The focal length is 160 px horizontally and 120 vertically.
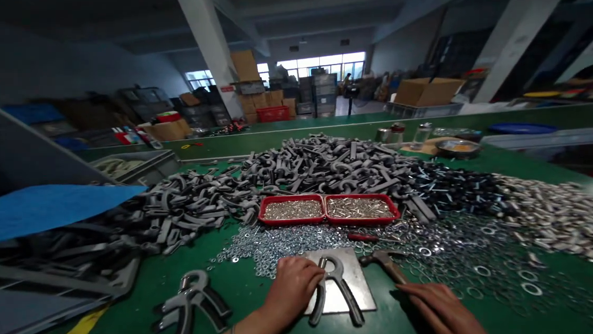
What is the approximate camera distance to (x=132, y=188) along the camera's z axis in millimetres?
522

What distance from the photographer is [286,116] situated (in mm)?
3813

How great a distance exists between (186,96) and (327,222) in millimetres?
4836

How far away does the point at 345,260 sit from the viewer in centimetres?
35.6

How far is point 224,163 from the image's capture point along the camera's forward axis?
1.037 m

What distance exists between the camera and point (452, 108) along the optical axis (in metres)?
1.501

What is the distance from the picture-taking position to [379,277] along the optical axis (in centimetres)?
32.9

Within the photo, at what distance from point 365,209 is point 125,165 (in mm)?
1279

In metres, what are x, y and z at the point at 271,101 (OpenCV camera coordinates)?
(-0.549, -1.914, 3.872)

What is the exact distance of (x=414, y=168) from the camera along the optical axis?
62.6 cm

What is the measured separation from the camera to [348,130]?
1577 millimetres

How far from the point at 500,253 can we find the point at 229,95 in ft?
16.215

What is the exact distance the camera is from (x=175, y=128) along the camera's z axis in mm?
1641

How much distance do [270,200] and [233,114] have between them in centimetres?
459.7

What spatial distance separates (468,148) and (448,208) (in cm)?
58.0

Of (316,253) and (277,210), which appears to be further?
(277,210)

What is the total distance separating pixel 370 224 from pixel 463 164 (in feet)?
2.144

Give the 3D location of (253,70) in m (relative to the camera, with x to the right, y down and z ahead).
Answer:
(-0.837, -2.472, 3.495)

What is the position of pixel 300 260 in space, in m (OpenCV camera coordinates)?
(0.008, 0.259, 0.314)
